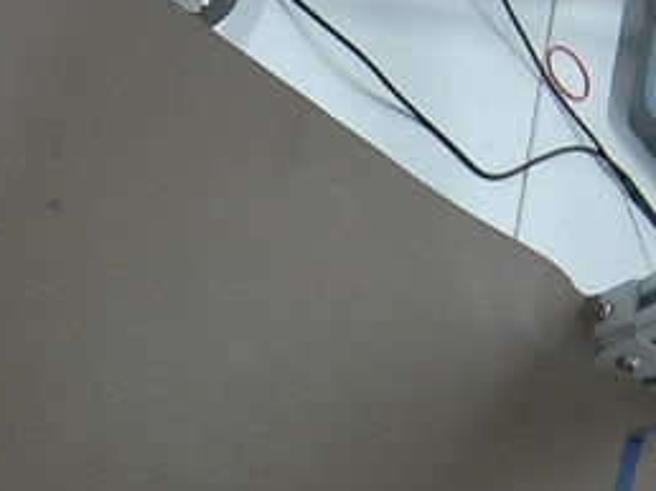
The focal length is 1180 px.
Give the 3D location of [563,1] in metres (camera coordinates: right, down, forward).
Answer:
(0.164, -0.170, 0.876)

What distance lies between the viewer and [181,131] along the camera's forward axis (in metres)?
0.45

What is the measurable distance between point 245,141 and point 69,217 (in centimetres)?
9.2

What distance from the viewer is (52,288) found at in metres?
0.38

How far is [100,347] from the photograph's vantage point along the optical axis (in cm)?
38.5

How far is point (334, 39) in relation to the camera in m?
0.70

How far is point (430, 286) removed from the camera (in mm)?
499

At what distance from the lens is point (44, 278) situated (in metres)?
0.38

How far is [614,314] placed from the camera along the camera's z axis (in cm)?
54.2

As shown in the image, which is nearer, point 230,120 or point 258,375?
point 258,375

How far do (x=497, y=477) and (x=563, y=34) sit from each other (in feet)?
1.50

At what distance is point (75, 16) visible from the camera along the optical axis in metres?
0.44

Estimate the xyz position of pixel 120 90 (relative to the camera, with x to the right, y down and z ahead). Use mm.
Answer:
(-76, -57, 437)

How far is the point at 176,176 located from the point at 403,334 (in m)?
0.11

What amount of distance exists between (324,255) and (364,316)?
0.095ft

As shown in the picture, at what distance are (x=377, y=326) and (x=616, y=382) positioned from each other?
0.457 feet

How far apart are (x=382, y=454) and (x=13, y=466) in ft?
0.50

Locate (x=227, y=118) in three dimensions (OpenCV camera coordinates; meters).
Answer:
(-0.039, -0.049, 0.466)

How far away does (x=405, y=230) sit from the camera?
50.5 centimetres
